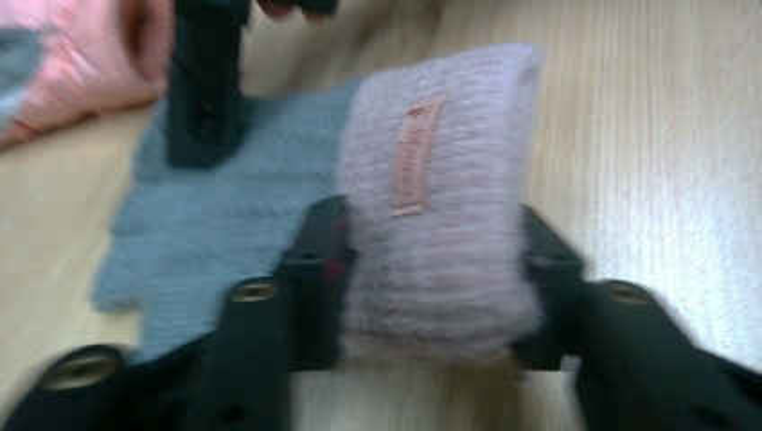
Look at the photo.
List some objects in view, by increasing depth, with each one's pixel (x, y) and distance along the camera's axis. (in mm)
1. blue-gray cloth: [182, 239], 145 mm
2. pink rolled cloth: [96, 56], 173 mm

